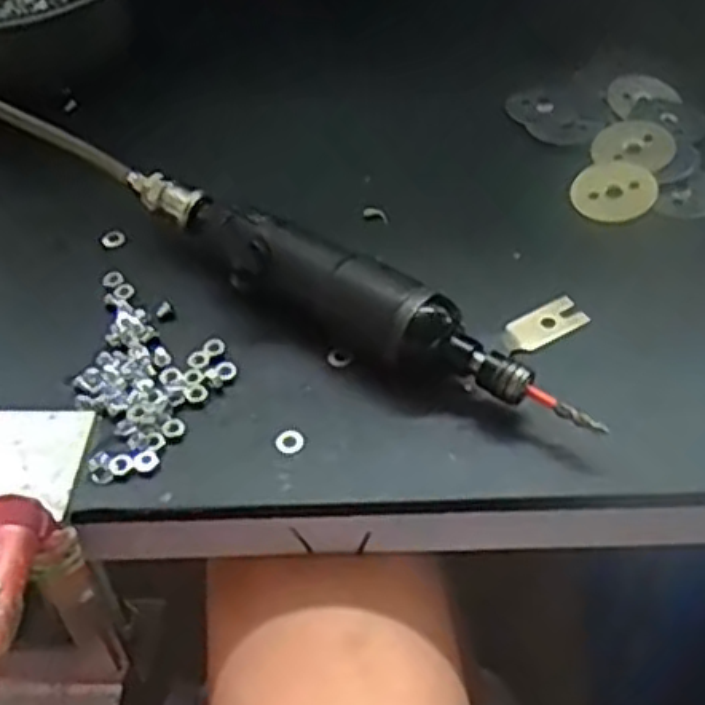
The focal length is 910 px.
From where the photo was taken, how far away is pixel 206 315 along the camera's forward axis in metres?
0.470

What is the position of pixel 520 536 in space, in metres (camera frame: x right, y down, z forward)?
(0.077, 0.085, 0.413)

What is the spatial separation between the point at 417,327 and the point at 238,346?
3.89 inches

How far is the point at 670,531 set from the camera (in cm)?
40.6

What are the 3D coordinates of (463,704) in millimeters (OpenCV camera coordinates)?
(51, 162, 412)

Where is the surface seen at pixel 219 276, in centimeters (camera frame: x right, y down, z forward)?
(-6.8, -3.9, 47.9)

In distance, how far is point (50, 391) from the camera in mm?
442

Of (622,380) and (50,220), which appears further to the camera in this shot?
(50,220)

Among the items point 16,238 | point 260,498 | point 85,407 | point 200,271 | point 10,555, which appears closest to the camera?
point 10,555

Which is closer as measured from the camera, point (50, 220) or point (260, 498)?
point (260, 498)

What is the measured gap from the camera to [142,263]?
0.503 metres

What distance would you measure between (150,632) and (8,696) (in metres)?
0.084

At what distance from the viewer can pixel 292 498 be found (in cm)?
39.6

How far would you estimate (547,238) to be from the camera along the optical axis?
19.35 inches

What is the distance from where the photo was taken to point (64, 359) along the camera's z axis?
452 millimetres

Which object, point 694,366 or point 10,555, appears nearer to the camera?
point 10,555

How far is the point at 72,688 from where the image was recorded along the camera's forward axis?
1.561 ft

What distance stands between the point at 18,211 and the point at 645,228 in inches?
14.03

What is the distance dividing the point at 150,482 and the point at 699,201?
0.330m

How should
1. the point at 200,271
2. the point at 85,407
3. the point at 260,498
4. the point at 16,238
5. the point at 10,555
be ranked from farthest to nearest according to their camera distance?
the point at 16,238
the point at 200,271
the point at 85,407
the point at 260,498
the point at 10,555

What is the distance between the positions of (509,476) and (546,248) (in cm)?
14.7

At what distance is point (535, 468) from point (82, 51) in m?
0.409

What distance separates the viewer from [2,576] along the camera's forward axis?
349mm
